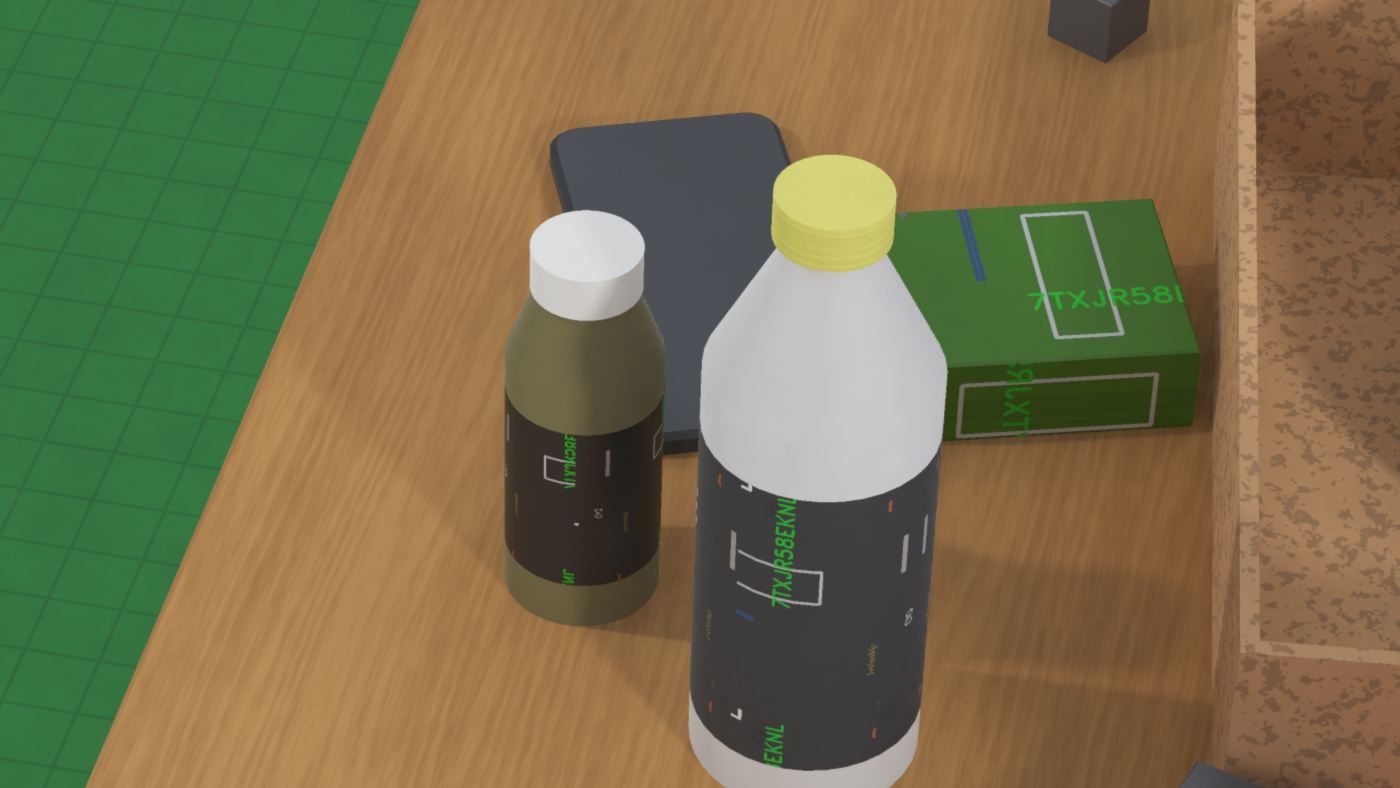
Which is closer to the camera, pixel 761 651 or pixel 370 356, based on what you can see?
pixel 761 651

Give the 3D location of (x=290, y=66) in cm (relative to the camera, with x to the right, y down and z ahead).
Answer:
(-24.9, -19.9, 293.2)

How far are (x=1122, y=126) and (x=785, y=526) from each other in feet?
1.102

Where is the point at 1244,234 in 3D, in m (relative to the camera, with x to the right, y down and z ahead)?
(0.151, -0.044, 1.341)

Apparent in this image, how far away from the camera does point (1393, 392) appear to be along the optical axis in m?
1.402

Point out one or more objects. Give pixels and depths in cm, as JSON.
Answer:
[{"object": "box", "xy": [1052, 317], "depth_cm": 138.3}]

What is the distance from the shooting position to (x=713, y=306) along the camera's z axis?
141.5 centimetres

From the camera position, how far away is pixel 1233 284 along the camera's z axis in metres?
1.348

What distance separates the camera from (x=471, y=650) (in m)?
1.313

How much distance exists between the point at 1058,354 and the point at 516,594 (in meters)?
0.172

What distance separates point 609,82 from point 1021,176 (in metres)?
0.134

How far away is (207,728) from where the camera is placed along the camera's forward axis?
128.7 cm

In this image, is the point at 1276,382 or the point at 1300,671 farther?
the point at 1276,382

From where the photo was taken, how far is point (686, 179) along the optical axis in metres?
1.461

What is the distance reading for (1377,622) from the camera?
132.7 centimetres

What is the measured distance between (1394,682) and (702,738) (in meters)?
0.186

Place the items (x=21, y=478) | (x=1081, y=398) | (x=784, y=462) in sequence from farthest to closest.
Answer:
(x=21, y=478) > (x=1081, y=398) > (x=784, y=462)

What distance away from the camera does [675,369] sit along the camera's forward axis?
1393 millimetres
